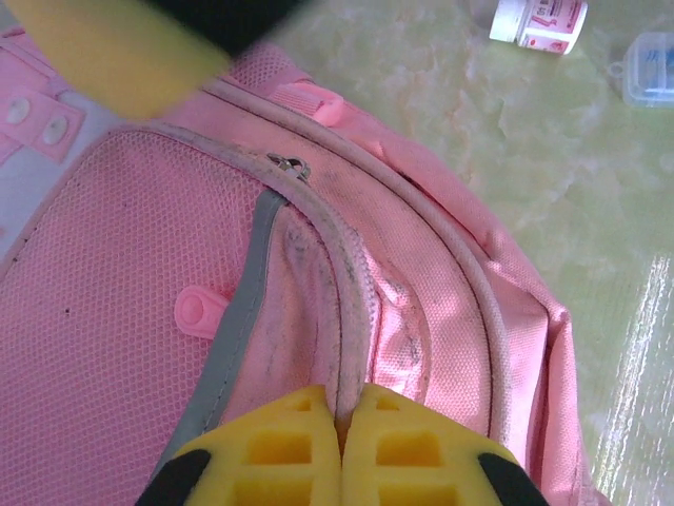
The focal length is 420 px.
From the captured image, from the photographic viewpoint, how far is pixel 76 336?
0.124m

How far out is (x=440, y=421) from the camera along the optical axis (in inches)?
2.87

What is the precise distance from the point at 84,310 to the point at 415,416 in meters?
0.105

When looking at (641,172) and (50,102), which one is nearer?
(50,102)

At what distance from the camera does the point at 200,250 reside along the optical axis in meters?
0.121

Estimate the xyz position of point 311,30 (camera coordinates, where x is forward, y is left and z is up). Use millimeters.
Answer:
(306, 19, 166)

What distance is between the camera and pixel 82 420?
0.388 ft

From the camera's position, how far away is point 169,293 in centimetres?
12.0

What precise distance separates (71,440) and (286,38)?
0.288 m

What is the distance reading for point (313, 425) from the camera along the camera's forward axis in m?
0.072

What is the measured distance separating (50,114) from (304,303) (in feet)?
0.548

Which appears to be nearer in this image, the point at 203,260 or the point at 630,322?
the point at 203,260

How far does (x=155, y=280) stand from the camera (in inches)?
4.83

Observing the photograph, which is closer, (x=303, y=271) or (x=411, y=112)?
(x=303, y=271)

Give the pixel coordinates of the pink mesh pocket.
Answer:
(116, 264)

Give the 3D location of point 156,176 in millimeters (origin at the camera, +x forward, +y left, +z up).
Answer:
(133, 58, 24)

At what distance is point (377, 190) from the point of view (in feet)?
0.457

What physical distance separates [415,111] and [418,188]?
0.446 feet
